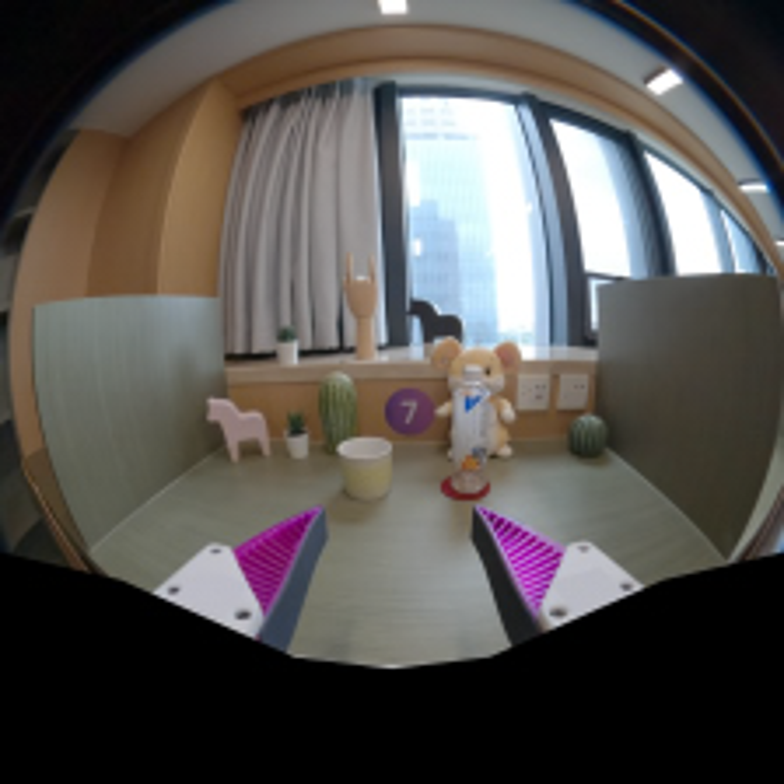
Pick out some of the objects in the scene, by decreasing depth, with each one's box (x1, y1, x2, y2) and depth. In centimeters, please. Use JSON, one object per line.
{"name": "gray curtain", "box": [220, 80, 385, 354], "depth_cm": 90.2}
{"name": "wooden hand model", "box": [343, 256, 378, 360], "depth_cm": 77.8}
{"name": "black horse figurine", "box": [410, 298, 462, 343], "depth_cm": 74.2}
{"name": "small potted plant", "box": [276, 326, 298, 364], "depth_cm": 74.0}
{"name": "small potted plant", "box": [287, 410, 308, 458], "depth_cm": 67.6}
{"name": "green cactus", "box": [318, 371, 357, 455], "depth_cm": 65.2}
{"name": "pink horse figurine", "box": [206, 399, 270, 462], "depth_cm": 64.0}
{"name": "mouse plush toy", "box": [430, 336, 522, 458], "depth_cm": 63.9}
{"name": "round green cactus", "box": [567, 413, 609, 458], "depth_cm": 56.9}
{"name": "yellow cup", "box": [336, 438, 392, 500], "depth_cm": 48.0}
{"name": "clear plastic bottle", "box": [452, 364, 490, 494], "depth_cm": 46.5}

